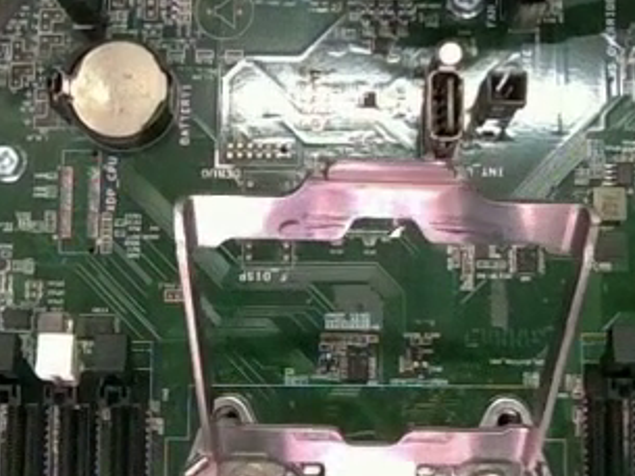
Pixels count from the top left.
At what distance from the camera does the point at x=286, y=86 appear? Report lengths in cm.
Approximately 17.5 cm
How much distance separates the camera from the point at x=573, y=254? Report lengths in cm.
Approximately 16.7 cm
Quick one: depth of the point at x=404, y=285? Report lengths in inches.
Approximately 6.6 in
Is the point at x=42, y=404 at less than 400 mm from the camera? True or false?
True
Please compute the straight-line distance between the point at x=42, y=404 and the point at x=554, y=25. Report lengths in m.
Approximately 0.130 m
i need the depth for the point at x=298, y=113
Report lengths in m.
Approximately 0.174 m
